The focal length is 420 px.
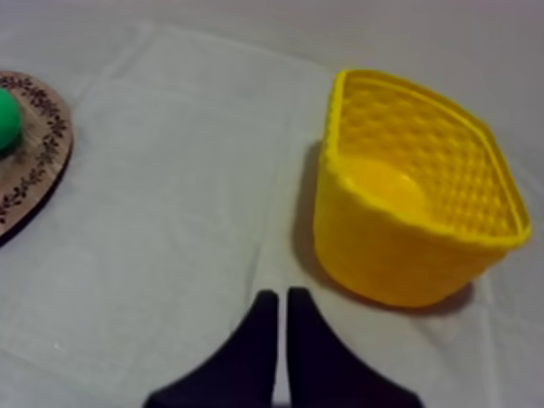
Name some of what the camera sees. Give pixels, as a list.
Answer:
- basket (413, 206)

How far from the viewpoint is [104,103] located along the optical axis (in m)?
0.455

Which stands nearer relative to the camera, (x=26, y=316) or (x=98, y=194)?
(x=26, y=316)

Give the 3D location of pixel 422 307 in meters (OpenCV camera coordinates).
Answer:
(0.135, 0.094, 0.356)

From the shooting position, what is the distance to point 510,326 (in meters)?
0.360

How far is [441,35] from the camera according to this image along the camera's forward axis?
59.2cm

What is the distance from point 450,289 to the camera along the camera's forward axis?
32.5 centimetres

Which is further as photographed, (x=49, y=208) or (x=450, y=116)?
(x=450, y=116)

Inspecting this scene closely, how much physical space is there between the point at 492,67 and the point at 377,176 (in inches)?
13.15

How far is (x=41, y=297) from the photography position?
280 millimetres

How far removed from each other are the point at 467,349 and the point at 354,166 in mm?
240

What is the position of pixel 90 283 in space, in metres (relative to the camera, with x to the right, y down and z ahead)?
(-0.140, 0.061, 0.300)

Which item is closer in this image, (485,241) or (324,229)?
(485,241)

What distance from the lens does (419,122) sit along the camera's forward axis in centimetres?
45.4

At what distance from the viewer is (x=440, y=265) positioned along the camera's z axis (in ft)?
0.955

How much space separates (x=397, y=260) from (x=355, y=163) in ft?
0.674

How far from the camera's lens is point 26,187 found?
1.095 ft

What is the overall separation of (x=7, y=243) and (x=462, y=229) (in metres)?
0.429
